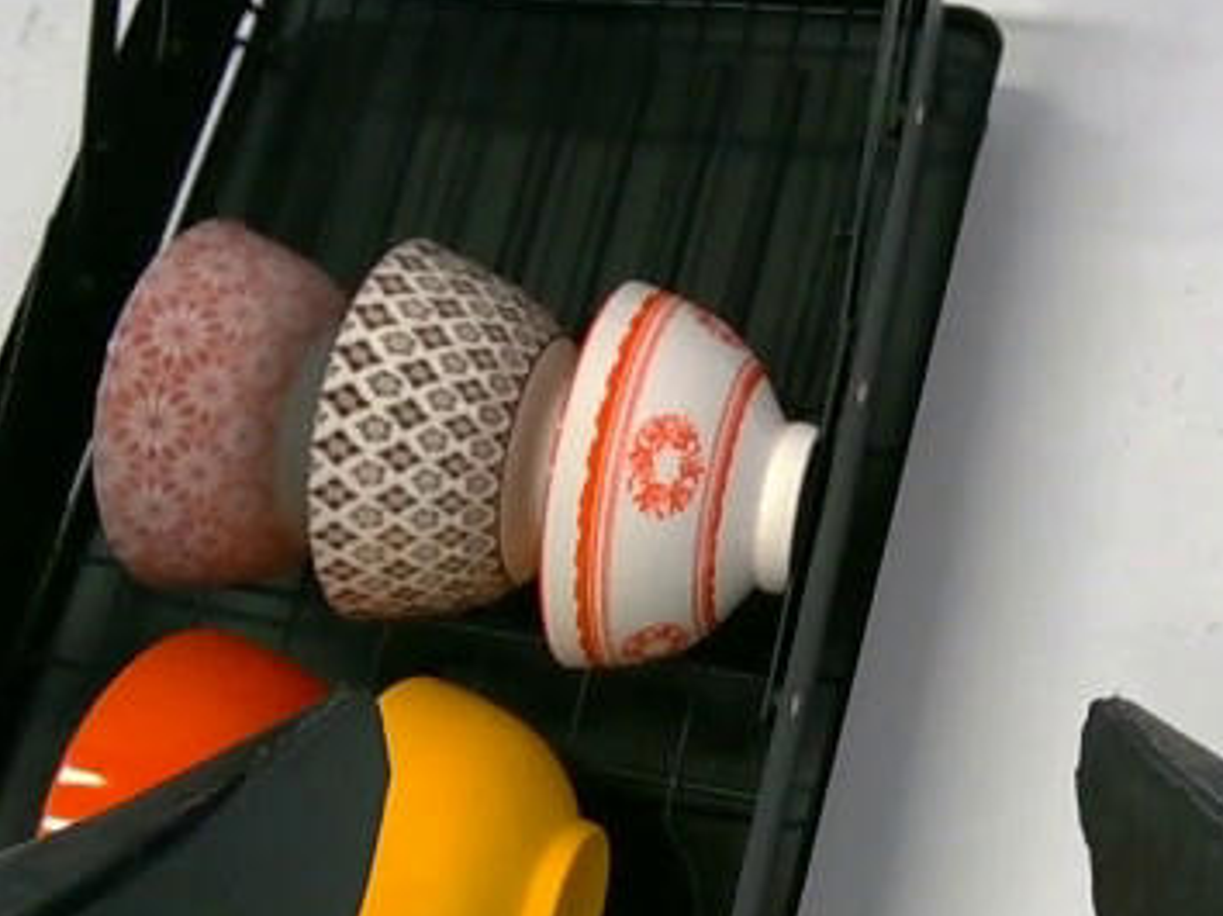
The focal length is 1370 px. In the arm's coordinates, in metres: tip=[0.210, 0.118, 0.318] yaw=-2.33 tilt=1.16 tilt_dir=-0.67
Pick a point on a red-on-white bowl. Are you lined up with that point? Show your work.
Red-on-white bowl: pixel (678, 464)
Going straight down, the gripper lands at: (947, 870)
Error right in the image ≈ -0.055 m
Error up in the image ≈ 0.096 m
Image right, in the arm's axes = (cos(yaw), sin(yaw)) = (cos(-2.33), sin(-2.33)) = (-0.688, -0.725)
Image up, in the arm's axes = (-sin(yaw), cos(yaw)) = (0.725, -0.688)
Move = error right · image right + error up · image up = -0.055 · (-0.688, -0.725) + 0.096 · (0.725, -0.688) = (0.107, -0.026) m
Target = tip + move = (0.210, 0.118) + (0.107, -0.026) = (0.317, 0.092) m
Distance to move = √(0.107² + (-0.026)²) = 0.110 m
Lined up (within 0.02 m)? 0.110 ≥ 0.02, so no
